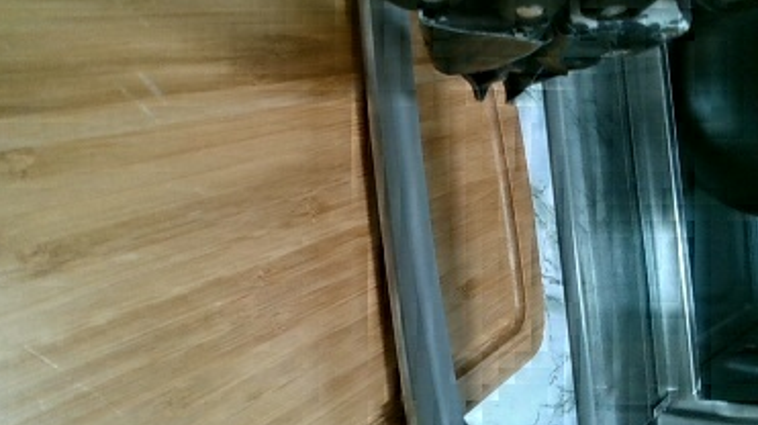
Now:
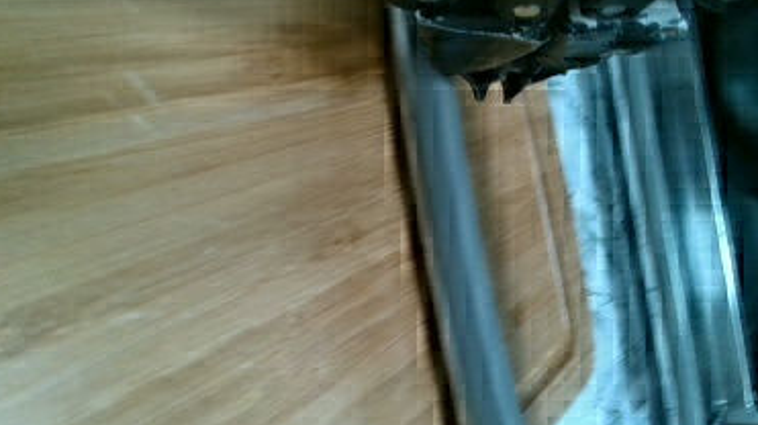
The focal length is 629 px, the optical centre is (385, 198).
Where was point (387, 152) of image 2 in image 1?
[354, 143]
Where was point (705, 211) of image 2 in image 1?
[665, 211]
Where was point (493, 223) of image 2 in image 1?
[451, 210]
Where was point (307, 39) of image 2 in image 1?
[289, 48]
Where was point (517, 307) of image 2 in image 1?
[469, 283]
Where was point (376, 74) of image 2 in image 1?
[348, 78]
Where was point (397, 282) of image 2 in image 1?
[355, 252]
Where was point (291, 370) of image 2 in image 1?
[256, 312]
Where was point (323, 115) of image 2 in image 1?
[299, 110]
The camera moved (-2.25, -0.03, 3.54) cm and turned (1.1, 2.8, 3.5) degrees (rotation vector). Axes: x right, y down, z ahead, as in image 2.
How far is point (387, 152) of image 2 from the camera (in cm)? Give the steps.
Match in image 1: (354, 143)
Lens distortion: small
Corrected for the turn = (354, 143) rotated by (-1.1, -2.8, -3.5) degrees = (320, 158)
Shift in x = 320 - 387 = -67 px
Pixels from centre = 320 - 385 = -65 px
Depth = (focal length · move right - pixels from centre · move ahead) / shift = (629 · (-2.25) - (-65) · 3.54) / (-67) = (-1415.25 - (-230.1)) / (-67) = -1185.15 / (-67) = 17.7 cm
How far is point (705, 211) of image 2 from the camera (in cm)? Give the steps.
Match in image 1: (665, 211)
Lens distortion: small
Corrected for the turn = (665, 211) rotated by (-1.1, -2.8, -3.5) degrees = (630, 207)
Shift in x = 630 - 705 = -75 px
Pixels from centre = 630 - 385 = 245 px
Depth = (focal length · move right - pixels from centre · move ahead) / shift = (629 · (-2.25) - 245 · 3.54) / (-75) = (-1415.25 - 867.3) / (-75) = -2282.55 / (-75) = 30.4 cm
